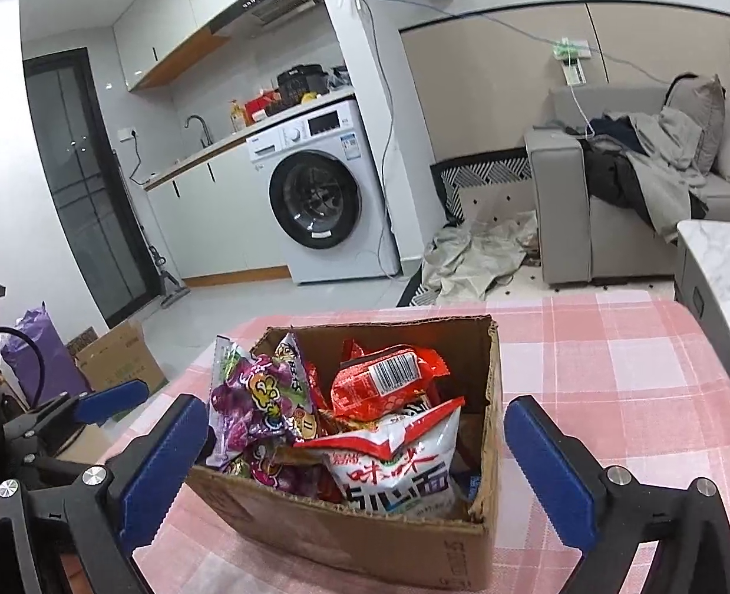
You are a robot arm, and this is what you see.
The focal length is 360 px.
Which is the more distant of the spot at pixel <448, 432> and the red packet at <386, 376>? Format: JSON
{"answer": "red packet at <386, 376>"}

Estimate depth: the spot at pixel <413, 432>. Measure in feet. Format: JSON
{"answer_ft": 0.5}

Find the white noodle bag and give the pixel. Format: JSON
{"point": [398, 468]}

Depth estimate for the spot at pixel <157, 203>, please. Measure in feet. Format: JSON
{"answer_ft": 8.4}

